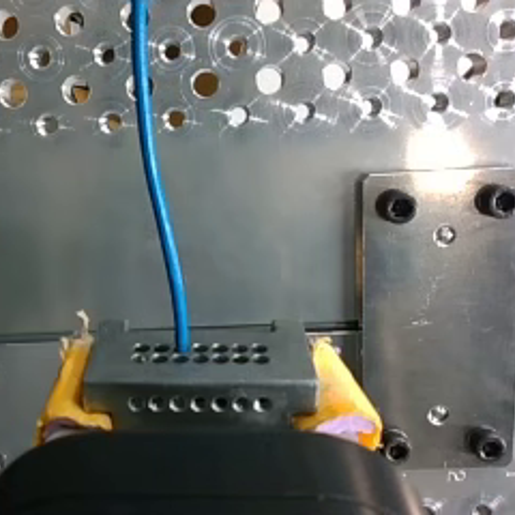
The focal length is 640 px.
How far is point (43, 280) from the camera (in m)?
0.215
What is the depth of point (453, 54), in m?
0.195
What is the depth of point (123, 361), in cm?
11.7
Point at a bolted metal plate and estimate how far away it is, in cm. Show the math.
Position in the image: (443, 260)
Edges: (444, 172), (444, 464)
Size in pixels = 464 − 172 = 292 px
Physical size ≈ 9.8 cm
Distance = focal length × physical size / size in pixels = 640 × 9.8 / 292 = 21.5 cm
